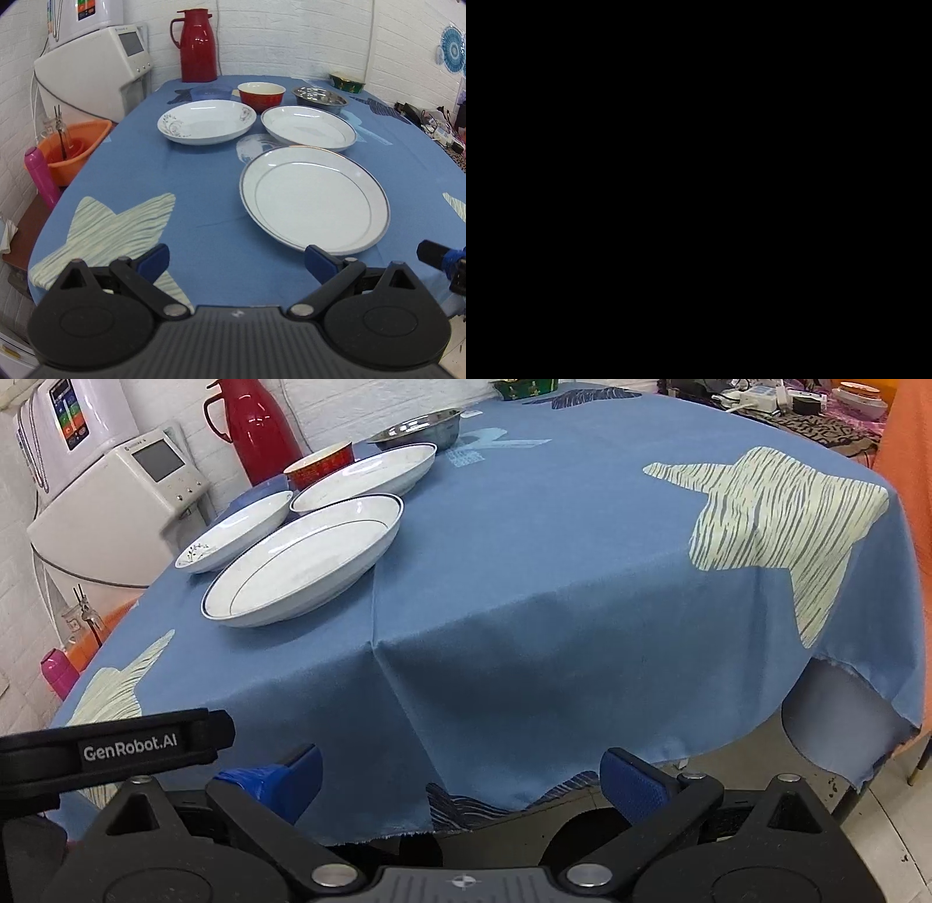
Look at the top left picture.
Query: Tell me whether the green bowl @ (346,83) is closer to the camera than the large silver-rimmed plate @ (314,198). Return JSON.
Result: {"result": false}
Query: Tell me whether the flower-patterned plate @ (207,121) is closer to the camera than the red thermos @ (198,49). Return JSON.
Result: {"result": true}
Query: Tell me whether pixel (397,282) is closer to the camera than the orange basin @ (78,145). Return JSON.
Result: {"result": true}
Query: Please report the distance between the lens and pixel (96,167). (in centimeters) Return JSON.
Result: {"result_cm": 31.0}
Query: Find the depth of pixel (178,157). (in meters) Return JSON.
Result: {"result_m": 0.323}
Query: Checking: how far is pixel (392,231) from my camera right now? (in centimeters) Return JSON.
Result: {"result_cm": 21.6}
